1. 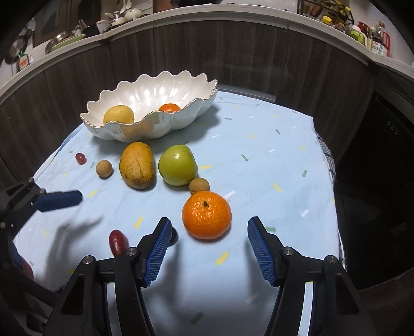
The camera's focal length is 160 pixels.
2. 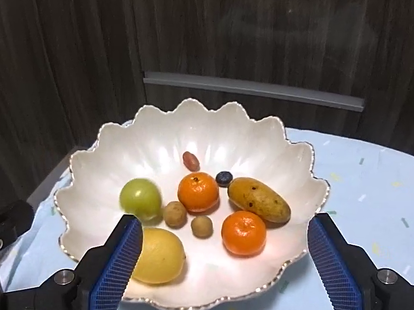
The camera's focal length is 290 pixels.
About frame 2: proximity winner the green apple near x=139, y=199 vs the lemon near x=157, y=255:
lemon
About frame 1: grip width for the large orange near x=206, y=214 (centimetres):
4.6
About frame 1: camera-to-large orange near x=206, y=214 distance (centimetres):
13.2
